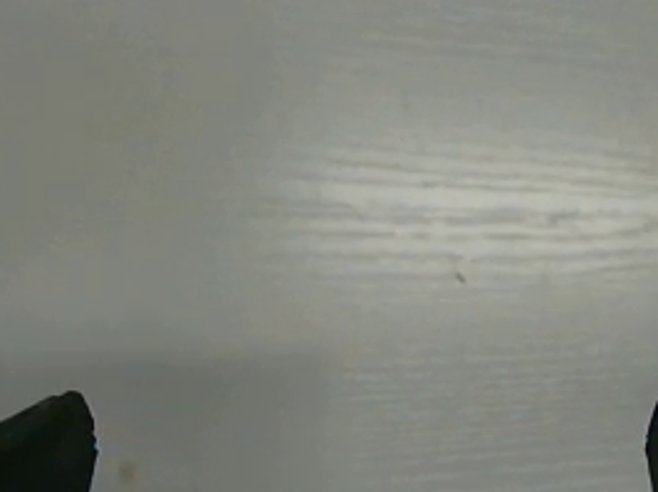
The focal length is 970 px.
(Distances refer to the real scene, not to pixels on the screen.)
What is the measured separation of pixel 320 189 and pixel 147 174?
4.6 cm

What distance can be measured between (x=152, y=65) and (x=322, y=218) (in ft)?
0.198

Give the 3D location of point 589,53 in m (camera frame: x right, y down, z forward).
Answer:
(0.078, -0.057, 0.285)

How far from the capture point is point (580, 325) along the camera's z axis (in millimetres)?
285

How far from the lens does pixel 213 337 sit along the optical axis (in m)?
0.265

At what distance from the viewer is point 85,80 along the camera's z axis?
25.9cm

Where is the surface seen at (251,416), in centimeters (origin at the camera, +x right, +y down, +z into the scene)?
(-2.1, 4.7, 26.6)

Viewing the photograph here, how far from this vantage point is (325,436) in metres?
0.270

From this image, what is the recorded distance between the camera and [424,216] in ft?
0.904

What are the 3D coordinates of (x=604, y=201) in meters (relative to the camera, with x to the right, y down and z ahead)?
(0.083, -0.013, 0.286)

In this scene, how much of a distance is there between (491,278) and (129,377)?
4.12 inches

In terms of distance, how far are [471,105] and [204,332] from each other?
0.099 meters

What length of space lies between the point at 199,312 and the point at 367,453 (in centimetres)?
6.2

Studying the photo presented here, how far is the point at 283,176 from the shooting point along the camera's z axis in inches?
10.56

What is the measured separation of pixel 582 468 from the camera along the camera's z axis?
0.935ft

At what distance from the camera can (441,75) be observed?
276mm

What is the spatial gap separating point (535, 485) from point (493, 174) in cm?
9.3

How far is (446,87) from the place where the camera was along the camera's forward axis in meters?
0.277
